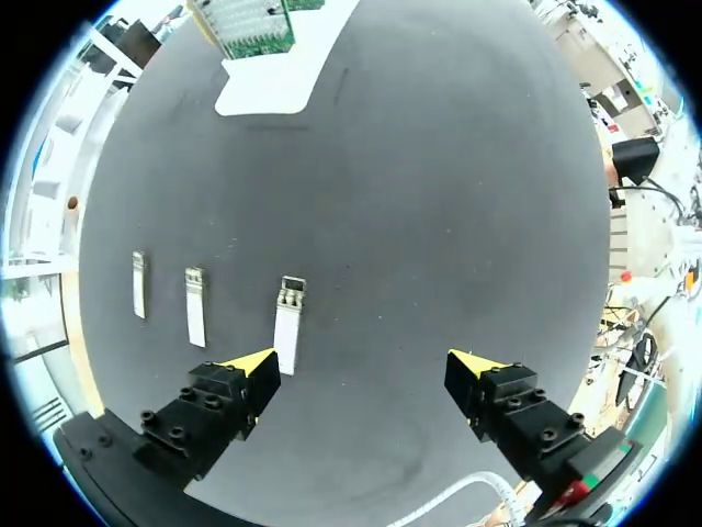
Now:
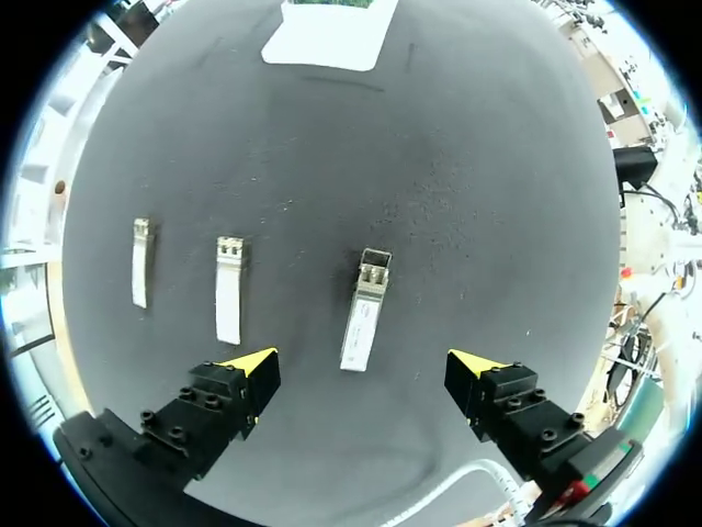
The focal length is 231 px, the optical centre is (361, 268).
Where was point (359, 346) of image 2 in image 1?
[289, 356]
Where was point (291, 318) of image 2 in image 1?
[241, 331]
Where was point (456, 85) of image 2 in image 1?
[391, 103]
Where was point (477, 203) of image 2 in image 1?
[403, 225]
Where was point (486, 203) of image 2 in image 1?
[414, 224]
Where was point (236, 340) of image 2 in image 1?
[205, 349]
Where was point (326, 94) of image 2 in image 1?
[263, 140]
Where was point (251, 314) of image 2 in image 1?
[214, 326]
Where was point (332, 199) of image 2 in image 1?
[265, 235]
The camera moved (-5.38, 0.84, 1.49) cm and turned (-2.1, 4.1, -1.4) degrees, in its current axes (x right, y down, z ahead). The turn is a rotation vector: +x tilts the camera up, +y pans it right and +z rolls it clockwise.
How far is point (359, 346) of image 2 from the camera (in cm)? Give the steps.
Same point in image 1: (289, 356)
Lens distortion: too large to triangulate
Estimated depth ≈ 11.4 cm
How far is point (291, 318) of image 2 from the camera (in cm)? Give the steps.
Same point in image 1: (241, 331)
Lens distortion: too large to triangulate
Estimated depth ≈ 11.6 cm
